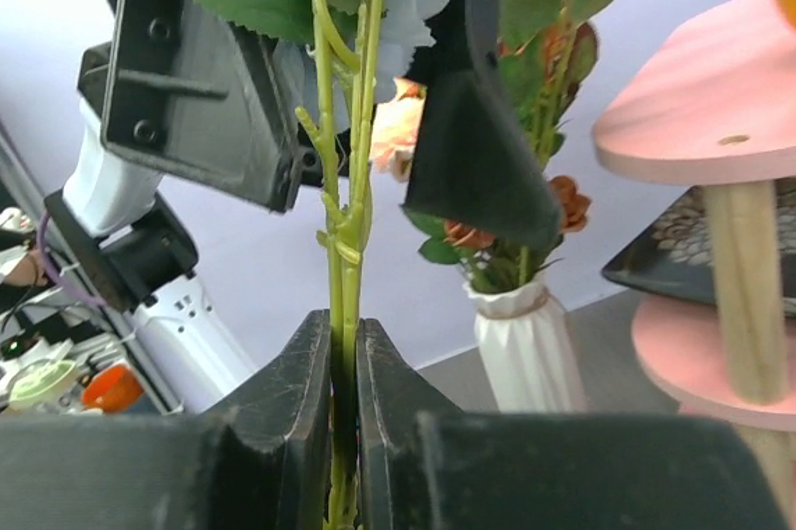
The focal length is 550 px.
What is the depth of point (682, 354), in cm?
38.0
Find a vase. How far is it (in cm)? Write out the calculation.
Position in the image: (522, 334)
Edge pixels: (481, 357), (570, 337)
Span in pixels = sqrt((570 - 481)^2 + (357 - 337)^2) = 91 px
Actual span: about 7.9 cm
Distance = focal length * actual span / span in pixels = 550 * 7.9 / 91 = 47.7 cm
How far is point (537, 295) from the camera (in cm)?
46.1
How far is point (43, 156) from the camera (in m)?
0.72
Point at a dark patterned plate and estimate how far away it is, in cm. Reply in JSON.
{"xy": [667, 260], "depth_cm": 45.3}
